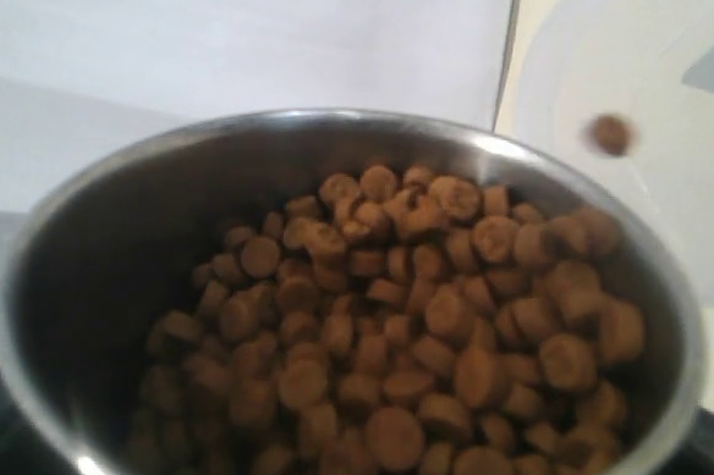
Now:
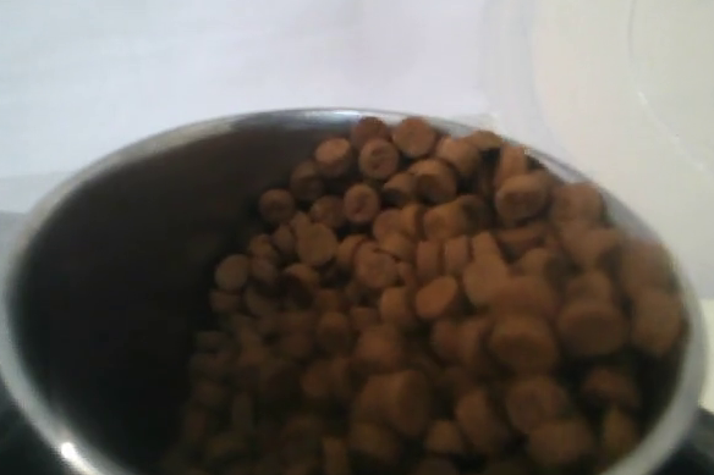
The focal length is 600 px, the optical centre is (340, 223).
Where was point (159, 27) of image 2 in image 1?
out of view
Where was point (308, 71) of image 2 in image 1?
[308, 78]
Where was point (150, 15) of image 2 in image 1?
out of view
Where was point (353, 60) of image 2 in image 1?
[351, 83]
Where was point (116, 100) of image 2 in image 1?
[122, 41]
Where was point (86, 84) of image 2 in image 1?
[98, 15]
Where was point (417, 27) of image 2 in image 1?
[414, 74]
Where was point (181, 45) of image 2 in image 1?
[200, 12]
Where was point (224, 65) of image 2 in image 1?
[234, 45]
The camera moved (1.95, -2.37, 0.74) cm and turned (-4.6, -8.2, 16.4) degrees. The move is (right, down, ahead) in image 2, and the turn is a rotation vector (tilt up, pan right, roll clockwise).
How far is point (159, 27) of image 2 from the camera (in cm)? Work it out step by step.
In image 1: out of view, so can't triangulate
Estimated depth ≈ 28.4 cm
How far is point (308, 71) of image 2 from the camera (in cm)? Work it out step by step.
In image 1: (308, 78)
Lens distortion: small
With the camera's turn undone = (308, 78) rotated by (4.6, 8.2, -16.4) degrees = (346, 30)
Parallax in y = 30 - 71 = -41 px
Pixels from centre = 30 - 223 = -193 px
Depth = (focal length × move down - pixels from centre × move ahead) / parallax = (600 × (-2.37) - (-193) × 0.74) / (-41) = (-1422 - (-142.82)) / (-41) = -1279.18 / (-41) = 31.2 cm
